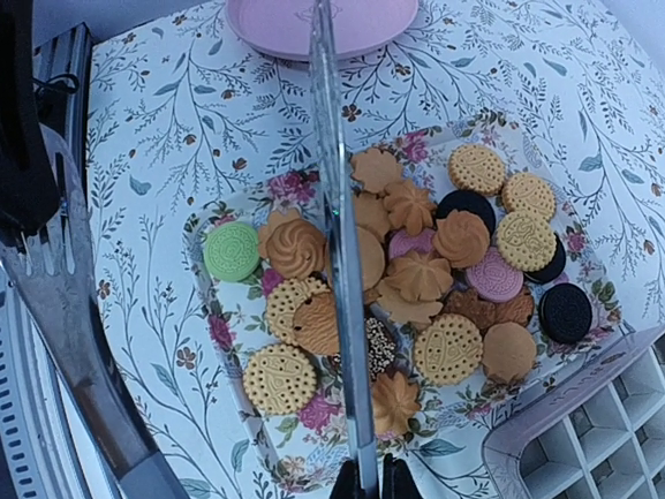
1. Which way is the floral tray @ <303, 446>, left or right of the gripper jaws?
left
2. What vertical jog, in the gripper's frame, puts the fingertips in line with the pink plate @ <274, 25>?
That's 0.173 metres up, gripper frame.
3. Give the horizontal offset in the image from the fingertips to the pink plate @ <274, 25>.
Close to 0.098 metres to the left.
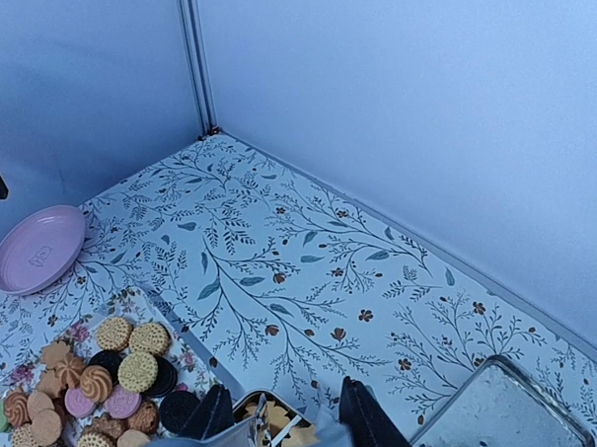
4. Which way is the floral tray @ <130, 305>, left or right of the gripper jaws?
left
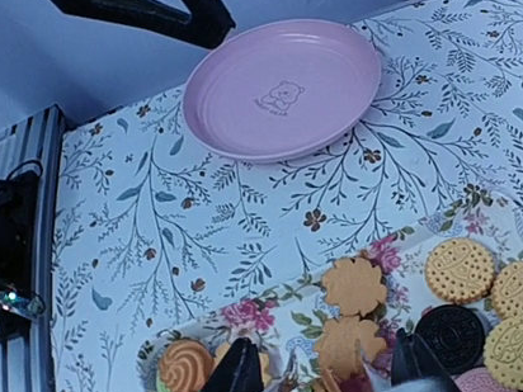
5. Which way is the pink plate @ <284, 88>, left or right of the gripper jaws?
left
